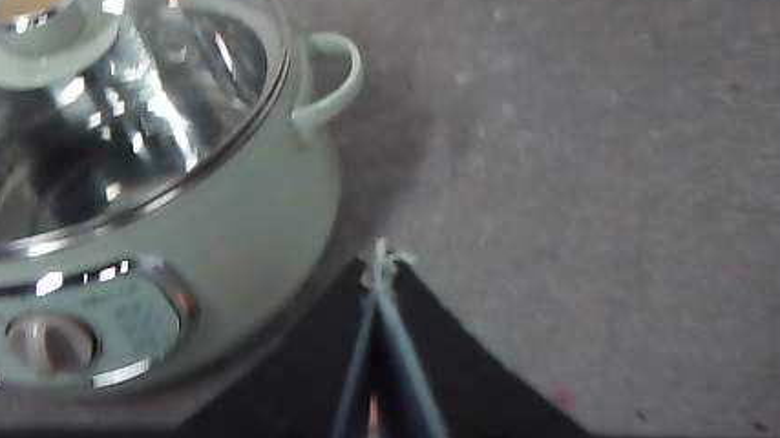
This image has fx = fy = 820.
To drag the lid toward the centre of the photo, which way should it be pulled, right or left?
right
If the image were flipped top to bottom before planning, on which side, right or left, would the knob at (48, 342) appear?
left
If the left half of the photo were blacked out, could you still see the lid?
no
